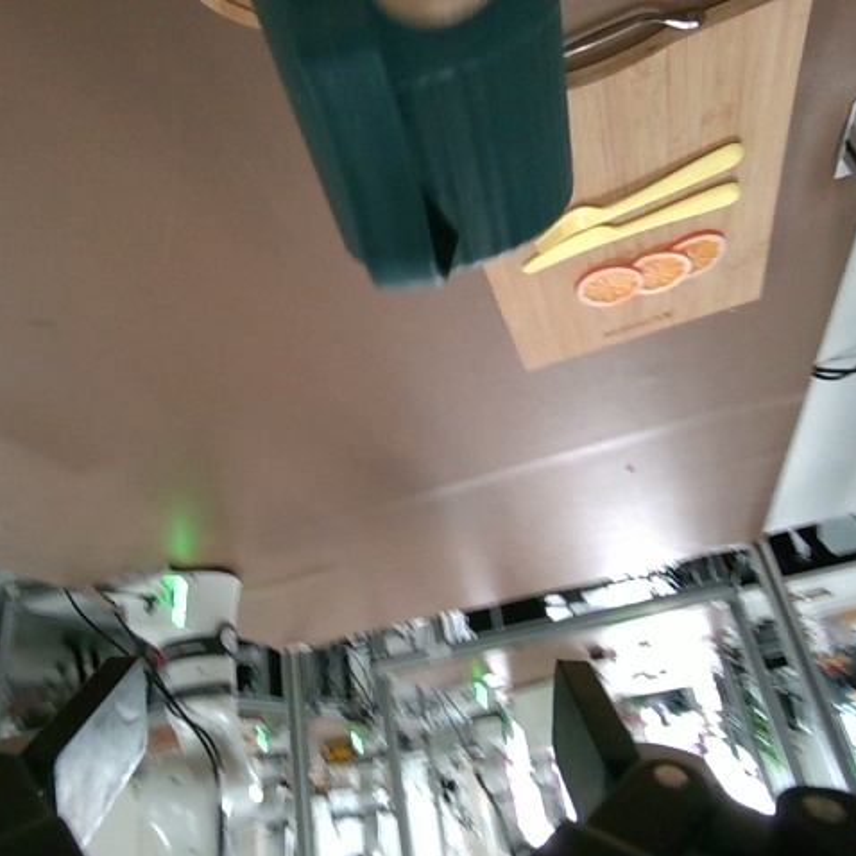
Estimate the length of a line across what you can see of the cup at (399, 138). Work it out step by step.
Physical size ≈ 6.8 cm
Opposite edges: (307, 145), (568, 128)
Size in the image = √((568 − 307)² + (145 − 128)²) = 262 px
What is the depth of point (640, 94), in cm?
45.3
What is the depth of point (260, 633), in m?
1.653
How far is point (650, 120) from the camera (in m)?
0.473
